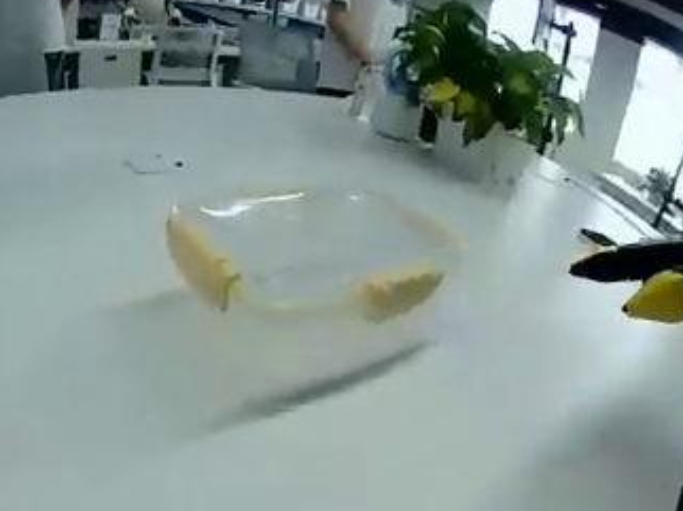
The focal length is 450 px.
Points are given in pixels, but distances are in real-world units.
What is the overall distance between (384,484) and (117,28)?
531.7 cm

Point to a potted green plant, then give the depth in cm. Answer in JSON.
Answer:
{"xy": [480, 73], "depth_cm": 76.0}

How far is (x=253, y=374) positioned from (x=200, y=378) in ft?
0.100

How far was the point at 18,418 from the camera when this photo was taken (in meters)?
0.162

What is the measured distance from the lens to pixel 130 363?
22.0 cm

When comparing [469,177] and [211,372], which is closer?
[211,372]

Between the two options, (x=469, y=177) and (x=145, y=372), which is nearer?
(x=145, y=372)

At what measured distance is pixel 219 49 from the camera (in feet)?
10.643

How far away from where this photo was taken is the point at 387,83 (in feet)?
3.182

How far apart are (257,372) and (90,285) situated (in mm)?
133

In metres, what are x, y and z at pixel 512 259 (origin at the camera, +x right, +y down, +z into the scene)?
(0.212, -0.001, 0.528)

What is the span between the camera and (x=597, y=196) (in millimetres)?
1410

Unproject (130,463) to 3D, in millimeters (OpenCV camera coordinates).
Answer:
(-90, 91, 167)

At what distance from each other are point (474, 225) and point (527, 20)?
5584mm

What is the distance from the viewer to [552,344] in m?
0.377

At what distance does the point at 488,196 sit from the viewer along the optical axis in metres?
0.771

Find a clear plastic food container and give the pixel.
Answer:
(310,251)

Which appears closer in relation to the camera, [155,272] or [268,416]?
[268,416]

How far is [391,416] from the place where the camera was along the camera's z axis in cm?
24.3
